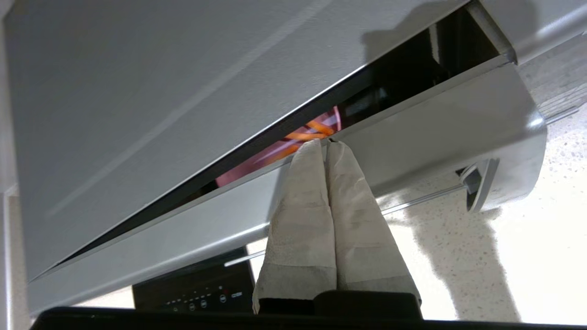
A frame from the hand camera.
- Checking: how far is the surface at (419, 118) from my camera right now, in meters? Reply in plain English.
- Its depth is about 0.112 m.
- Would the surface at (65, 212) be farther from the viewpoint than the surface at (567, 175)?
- Nope
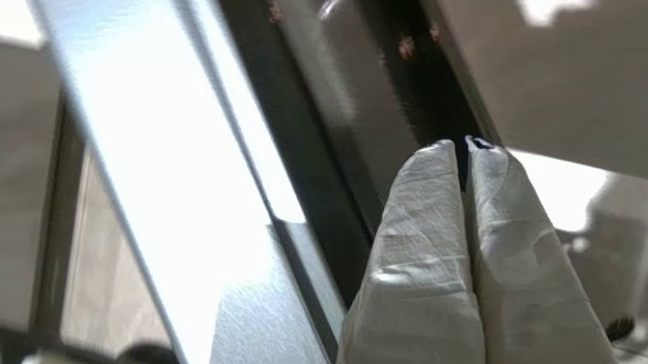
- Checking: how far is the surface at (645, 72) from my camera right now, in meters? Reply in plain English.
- Its depth is about 0.322 m.
